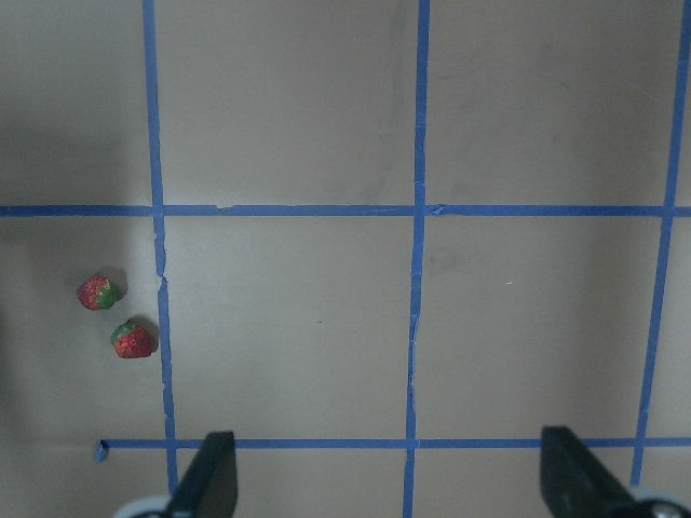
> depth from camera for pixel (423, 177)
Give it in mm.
466
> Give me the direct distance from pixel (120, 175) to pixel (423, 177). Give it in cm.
28.0
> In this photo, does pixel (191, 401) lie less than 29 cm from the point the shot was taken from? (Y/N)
N
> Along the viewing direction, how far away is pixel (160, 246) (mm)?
473
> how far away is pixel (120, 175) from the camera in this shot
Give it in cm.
46.2
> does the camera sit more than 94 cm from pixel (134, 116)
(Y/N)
N
